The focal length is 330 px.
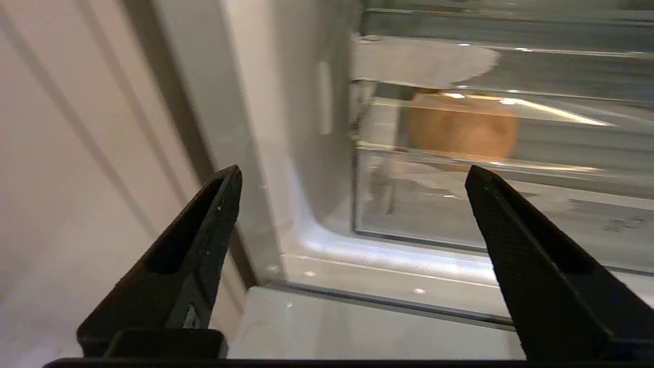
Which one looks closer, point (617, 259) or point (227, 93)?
point (227, 93)

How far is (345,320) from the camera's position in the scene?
0.25 meters

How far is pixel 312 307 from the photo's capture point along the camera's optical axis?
25.5cm

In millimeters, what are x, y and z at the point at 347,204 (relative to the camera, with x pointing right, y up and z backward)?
(14, -16, -238)

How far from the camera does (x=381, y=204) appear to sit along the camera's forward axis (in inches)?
9.40

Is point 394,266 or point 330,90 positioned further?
point 394,266

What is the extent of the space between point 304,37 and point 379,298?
0.20 metres

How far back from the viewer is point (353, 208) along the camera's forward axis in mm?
240

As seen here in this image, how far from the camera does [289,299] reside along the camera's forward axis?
259 mm

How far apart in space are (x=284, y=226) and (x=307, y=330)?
81mm

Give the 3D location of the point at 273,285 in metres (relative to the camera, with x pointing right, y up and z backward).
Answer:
(-0.045, -0.085, -0.269)

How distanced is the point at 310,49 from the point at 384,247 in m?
0.15

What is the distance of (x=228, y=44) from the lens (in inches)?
5.40

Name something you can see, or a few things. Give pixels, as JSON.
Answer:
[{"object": "clear fridge drawer", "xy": [459, 214]}]

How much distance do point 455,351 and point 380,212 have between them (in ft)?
0.36

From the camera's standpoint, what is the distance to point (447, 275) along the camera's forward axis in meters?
0.23

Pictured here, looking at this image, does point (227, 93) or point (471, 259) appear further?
point (471, 259)

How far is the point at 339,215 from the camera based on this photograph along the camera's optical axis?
241mm
